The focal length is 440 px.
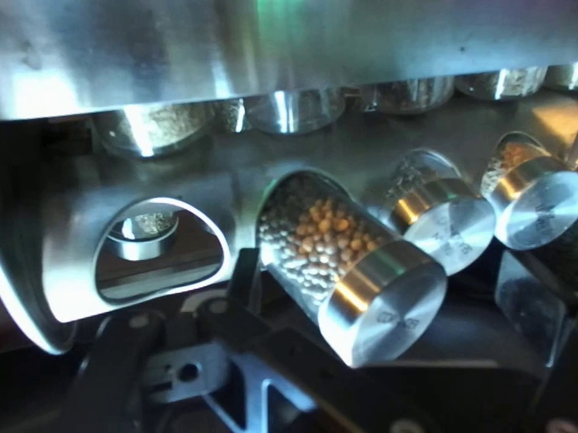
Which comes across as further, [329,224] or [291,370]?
[329,224]

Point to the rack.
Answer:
(159, 54)

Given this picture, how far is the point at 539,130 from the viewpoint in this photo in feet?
0.642

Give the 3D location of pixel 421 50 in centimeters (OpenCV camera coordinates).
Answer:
(4.3, -5.5, 14.5)

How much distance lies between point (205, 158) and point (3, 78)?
6.4 centimetres

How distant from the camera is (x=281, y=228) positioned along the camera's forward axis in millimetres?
153

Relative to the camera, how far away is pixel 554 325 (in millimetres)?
126

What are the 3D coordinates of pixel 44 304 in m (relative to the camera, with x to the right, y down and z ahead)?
(-0.077, 0.028, 0.140)

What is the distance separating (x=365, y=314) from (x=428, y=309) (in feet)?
0.086

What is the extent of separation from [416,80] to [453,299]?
0.769 feet

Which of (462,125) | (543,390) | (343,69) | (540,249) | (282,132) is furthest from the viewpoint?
(540,249)

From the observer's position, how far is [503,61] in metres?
0.159

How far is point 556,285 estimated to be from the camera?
12.8 cm

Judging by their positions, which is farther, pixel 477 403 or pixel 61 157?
pixel 61 157

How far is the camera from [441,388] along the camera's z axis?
0.289 feet

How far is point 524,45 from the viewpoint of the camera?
159mm

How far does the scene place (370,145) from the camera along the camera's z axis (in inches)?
6.77

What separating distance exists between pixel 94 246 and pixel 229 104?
0.065m
